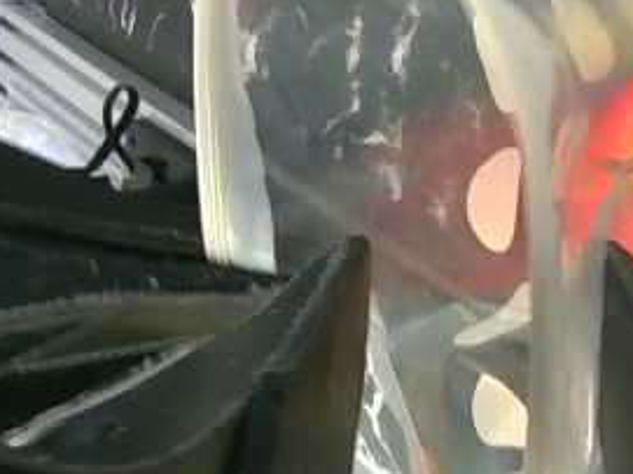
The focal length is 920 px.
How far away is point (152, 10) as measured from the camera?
24.60 inches

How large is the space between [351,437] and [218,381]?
0.046 m

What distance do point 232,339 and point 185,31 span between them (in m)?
0.520

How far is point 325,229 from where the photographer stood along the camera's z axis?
0.178 metres

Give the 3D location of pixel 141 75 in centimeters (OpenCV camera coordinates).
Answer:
(-11.9, -11.3, 65.6)

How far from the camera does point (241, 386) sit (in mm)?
90

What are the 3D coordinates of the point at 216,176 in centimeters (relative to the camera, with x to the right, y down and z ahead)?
(-1.7, -1.1, 16.8)

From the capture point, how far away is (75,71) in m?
0.715

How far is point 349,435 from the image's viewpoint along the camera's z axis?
13.1 centimetres

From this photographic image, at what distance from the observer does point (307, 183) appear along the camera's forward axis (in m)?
0.175

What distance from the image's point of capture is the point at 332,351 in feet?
0.386

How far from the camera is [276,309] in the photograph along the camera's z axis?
4.50 inches

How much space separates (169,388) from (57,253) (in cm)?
7.5

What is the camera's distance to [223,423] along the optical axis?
0.260ft

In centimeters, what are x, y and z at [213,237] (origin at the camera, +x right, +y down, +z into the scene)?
(-1.8, 0.0, 17.1)
